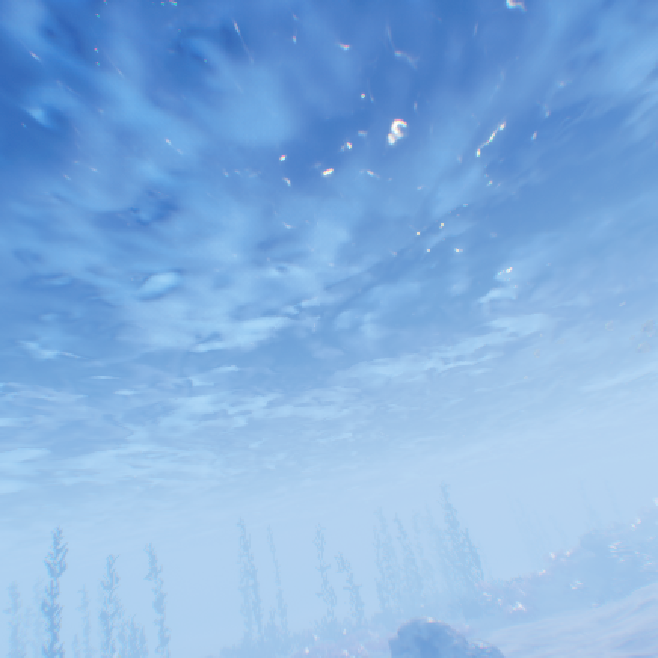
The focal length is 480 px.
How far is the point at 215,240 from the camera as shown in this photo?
13.1 metres

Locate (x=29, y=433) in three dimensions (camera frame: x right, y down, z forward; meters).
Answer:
(-14.31, 5.05, 22.03)

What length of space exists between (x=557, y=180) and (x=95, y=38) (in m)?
11.6

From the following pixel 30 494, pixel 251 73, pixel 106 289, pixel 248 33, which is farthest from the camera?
pixel 30 494

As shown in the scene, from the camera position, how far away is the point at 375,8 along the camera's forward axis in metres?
8.89

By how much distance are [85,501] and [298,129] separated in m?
36.3

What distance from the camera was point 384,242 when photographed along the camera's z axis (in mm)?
14752

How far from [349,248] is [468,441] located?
34304 millimetres

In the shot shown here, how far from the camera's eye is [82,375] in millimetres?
18051

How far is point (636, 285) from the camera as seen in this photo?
21.2 meters

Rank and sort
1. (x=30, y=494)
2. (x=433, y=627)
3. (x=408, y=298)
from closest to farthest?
(x=433, y=627) → (x=408, y=298) → (x=30, y=494)

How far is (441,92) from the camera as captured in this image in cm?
1067

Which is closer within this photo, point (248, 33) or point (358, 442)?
point (248, 33)

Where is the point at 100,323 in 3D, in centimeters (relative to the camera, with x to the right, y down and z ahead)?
(-739, -12, 1533)

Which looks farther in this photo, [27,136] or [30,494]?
[30,494]

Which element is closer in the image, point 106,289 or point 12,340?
point 106,289

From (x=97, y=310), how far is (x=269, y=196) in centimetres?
672

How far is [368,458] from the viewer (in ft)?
138

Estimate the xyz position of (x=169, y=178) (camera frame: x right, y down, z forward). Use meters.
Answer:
(-3.58, -3.29, 11.00)

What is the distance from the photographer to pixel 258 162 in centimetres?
1116

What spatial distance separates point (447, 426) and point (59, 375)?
92.0 feet

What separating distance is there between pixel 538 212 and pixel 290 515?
62.0m

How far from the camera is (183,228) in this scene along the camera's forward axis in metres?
12.4
